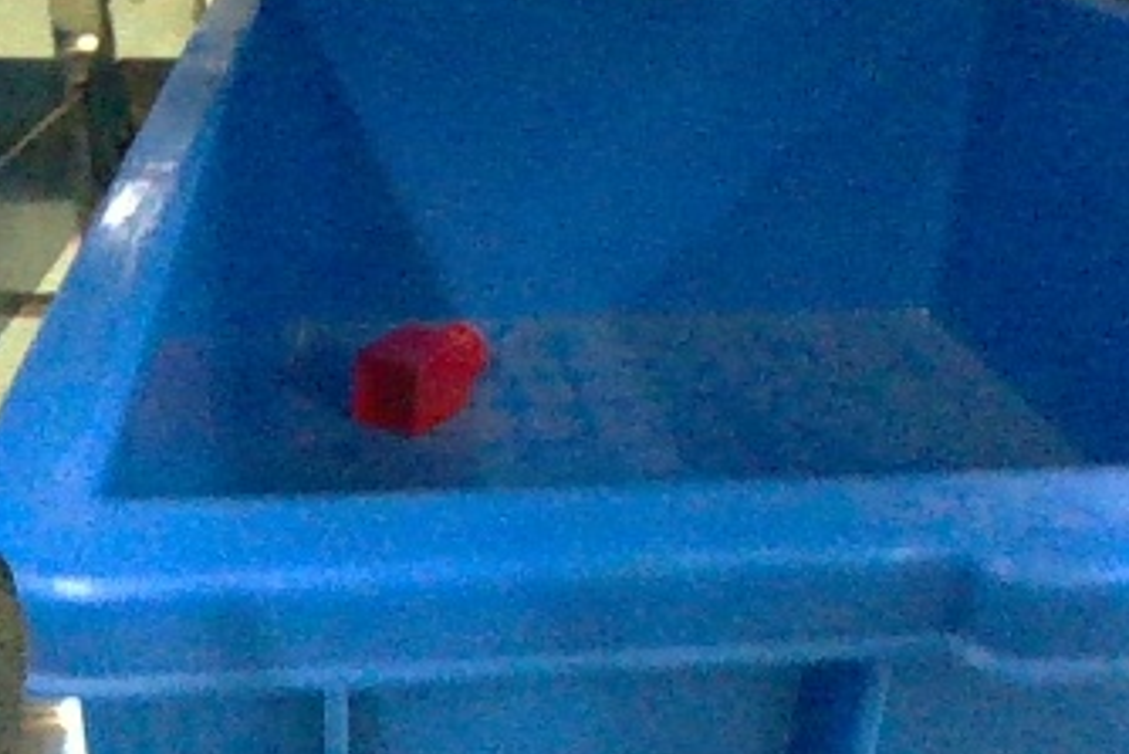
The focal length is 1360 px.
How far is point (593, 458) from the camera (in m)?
0.54
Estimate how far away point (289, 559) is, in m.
0.15
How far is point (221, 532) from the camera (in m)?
0.16
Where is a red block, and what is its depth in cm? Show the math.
Position in the image: (417, 373)
Opposite edges: (353, 380), (481, 380)
Size in pixels = 481 - 353 = 128 px
Actual size ≈ 5.5 cm
Depth = focal length · actual size / size in pixels = 1360 · 5.5 / 128 = 58.4 cm
